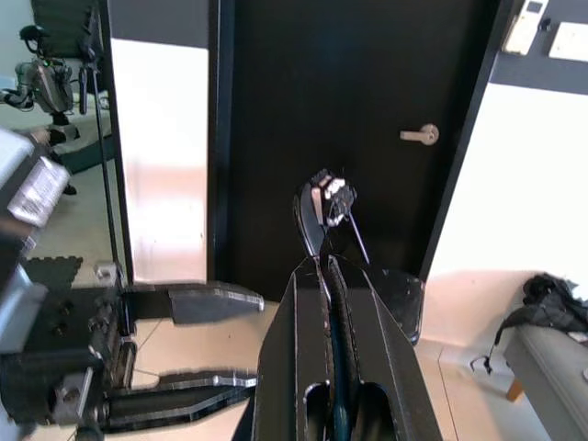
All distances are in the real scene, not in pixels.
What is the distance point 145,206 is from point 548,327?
1346mm

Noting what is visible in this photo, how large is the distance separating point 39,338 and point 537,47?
120.8 cm

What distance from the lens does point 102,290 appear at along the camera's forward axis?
6.33 inches

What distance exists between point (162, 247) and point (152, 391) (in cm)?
131.1

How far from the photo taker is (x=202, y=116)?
46.81 inches

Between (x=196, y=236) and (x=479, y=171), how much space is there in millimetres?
964

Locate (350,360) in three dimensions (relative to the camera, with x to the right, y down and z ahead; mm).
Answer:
(10, 27, 68)

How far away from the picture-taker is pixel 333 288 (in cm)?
8.5

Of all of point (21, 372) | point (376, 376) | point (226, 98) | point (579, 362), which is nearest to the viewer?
point (376, 376)

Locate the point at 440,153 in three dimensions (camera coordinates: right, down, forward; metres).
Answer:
(0.474, -0.192, 1.196)

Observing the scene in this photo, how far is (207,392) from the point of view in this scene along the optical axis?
0.15m

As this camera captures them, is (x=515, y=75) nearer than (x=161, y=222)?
Yes

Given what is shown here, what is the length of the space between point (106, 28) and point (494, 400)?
1712 mm

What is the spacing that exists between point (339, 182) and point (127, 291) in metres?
0.98

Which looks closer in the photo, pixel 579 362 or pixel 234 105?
pixel 579 362

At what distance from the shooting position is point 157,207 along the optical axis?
4.366 ft

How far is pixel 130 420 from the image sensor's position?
0.475ft

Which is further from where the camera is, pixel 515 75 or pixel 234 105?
pixel 234 105

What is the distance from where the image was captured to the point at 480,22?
104.5 centimetres

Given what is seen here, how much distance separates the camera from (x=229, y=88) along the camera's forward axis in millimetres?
1224

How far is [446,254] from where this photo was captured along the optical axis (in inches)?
47.67

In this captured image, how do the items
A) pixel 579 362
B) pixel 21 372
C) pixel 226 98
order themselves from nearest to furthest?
1. pixel 21 372
2. pixel 579 362
3. pixel 226 98

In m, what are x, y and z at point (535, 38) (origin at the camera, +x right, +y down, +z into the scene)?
(0.626, -0.454, 0.959)
